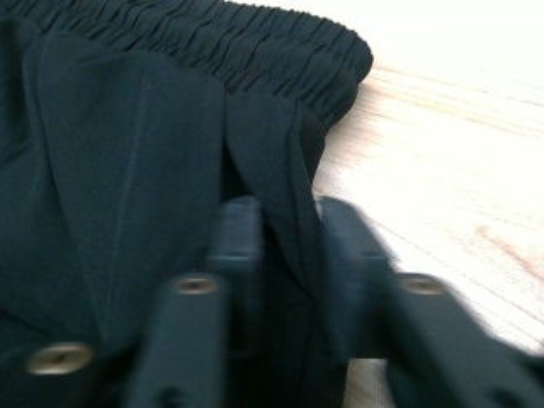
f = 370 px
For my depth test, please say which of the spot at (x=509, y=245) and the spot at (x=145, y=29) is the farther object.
The spot at (x=145, y=29).
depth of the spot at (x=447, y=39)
15.3 cm.
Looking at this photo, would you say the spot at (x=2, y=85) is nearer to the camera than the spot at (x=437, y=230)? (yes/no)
No.
